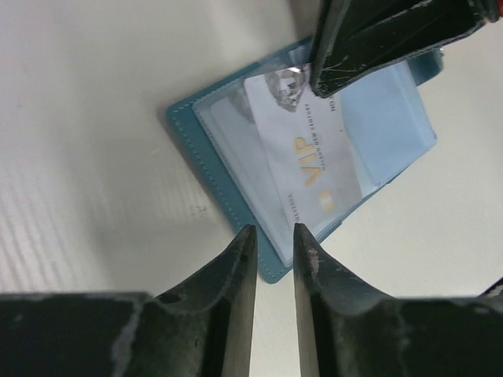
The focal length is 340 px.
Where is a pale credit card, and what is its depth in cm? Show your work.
Location: (299, 125)
Edge pixels: (285, 69), (327, 219)
Span in pixels = √((327 - 285)² + (219 - 69)²) = 156 px
Physical span ≈ 8.6 cm
Depth = focal length · physical span / span in pixels = 340 · 8.6 / 156 = 18.7 cm
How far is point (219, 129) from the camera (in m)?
0.163
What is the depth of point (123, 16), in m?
0.150
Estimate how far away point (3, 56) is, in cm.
13.0
